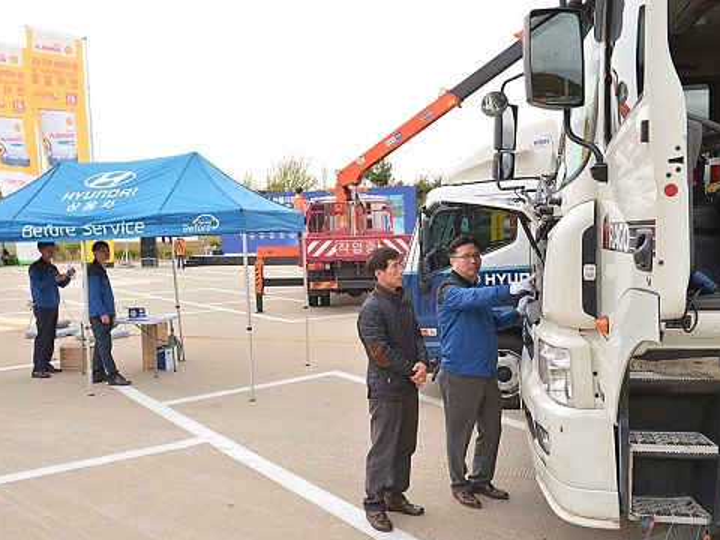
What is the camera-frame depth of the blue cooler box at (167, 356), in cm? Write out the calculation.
Edge pixels: (166, 344), (166, 371)
Real span across the line of sight ~ 38.2 cm
Span in the image = 371 - 344 = 27 px
Focal length ~ 650 px
Distance = focal length * real span / span in the image = 650 * 38.2 / 27 = 919.6 cm
